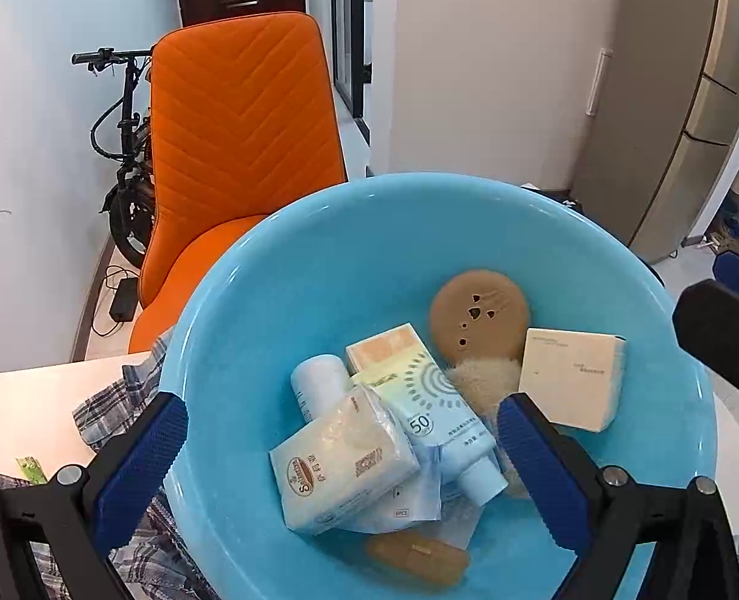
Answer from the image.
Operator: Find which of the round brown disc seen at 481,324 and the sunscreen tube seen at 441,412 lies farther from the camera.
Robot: The round brown disc is more distant.
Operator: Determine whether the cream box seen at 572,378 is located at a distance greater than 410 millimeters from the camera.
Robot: no
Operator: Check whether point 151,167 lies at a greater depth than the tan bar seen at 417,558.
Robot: yes
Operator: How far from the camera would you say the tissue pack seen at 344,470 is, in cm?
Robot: Maybe 17.5 centimeters.
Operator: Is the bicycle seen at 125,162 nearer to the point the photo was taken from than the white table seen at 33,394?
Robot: no
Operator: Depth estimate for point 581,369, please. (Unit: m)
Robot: 0.188 meters, roughly.
